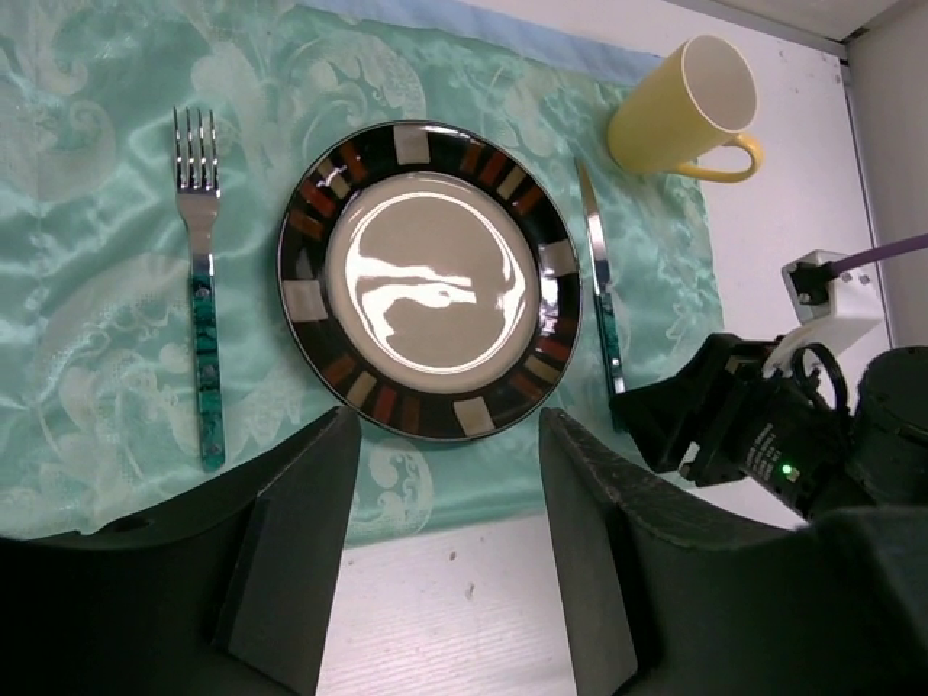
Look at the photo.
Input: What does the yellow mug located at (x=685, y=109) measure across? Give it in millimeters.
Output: 100 mm
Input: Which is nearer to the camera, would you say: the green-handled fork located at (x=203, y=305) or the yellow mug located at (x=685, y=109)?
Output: the green-handled fork
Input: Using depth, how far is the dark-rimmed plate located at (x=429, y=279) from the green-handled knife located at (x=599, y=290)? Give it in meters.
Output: 0.148 m
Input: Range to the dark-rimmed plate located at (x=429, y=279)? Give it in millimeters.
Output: 394 mm
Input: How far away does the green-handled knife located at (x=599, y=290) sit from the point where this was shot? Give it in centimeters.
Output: 46.0 cm
